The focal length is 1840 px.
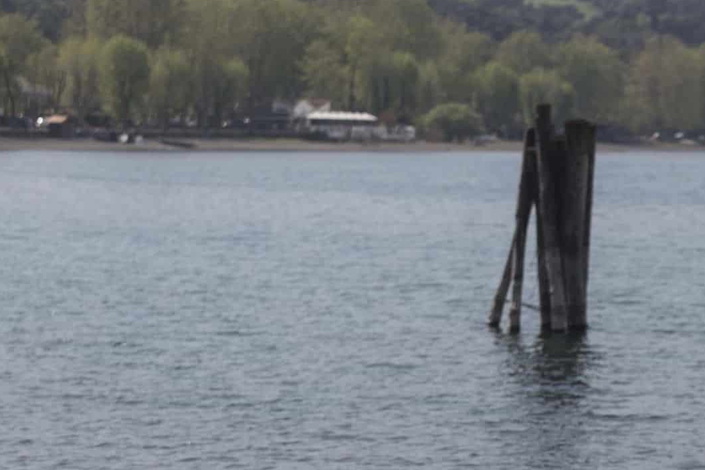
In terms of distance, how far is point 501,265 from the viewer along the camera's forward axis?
226 feet

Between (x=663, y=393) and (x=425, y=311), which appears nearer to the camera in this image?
(x=663, y=393)

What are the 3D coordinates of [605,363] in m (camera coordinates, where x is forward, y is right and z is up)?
(40.85, 5.61, -2.85)

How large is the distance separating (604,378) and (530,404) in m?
3.76

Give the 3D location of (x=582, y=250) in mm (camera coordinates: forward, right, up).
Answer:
(41706, 5210, -349)

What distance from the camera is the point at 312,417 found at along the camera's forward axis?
33794mm

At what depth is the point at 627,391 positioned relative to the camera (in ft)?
122

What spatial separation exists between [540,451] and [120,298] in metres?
24.7

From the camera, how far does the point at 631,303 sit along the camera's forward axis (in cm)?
5485

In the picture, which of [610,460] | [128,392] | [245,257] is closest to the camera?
[610,460]

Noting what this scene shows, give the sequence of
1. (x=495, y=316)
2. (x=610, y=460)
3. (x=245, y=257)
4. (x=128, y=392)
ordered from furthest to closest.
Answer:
(x=245, y=257) > (x=495, y=316) > (x=128, y=392) > (x=610, y=460)

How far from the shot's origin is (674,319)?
50405 millimetres

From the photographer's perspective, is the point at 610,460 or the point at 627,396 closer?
the point at 610,460

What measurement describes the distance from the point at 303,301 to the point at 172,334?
917 centimetres

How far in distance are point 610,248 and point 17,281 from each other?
3004 cm

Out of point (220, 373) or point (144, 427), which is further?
point (220, 373)

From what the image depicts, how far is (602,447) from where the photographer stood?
31.6m

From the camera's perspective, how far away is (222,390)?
36.6 meters

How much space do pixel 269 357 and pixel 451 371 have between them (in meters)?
4.34

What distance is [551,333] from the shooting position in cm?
4338

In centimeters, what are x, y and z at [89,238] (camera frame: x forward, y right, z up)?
(7971, -1140, -15)

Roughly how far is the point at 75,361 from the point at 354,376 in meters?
6.25

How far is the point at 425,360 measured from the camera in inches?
1627
